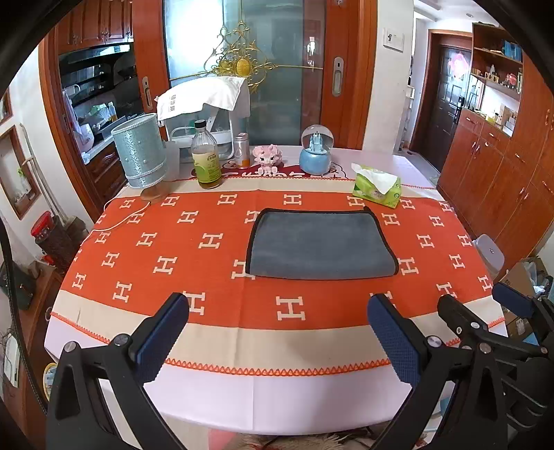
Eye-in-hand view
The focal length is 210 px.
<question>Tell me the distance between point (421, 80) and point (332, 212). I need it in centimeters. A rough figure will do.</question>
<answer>around 334 cm</answer>
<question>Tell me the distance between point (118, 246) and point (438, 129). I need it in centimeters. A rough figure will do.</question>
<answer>around 361 cm</answer>
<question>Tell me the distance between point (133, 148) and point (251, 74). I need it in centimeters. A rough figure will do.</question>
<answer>around 51 cm</answer>
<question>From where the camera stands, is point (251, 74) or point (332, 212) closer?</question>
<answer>point (332, 212)</answer>
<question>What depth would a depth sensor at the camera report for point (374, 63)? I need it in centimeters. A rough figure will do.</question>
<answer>around 54 cm</answer>
